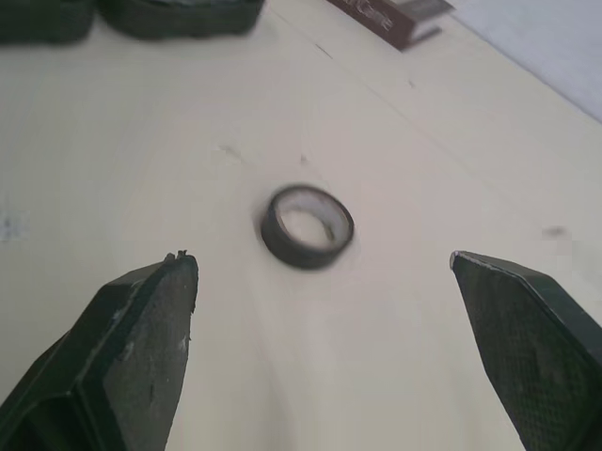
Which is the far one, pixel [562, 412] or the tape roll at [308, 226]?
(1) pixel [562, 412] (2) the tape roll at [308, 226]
(2) the tape roll at [308, 226]
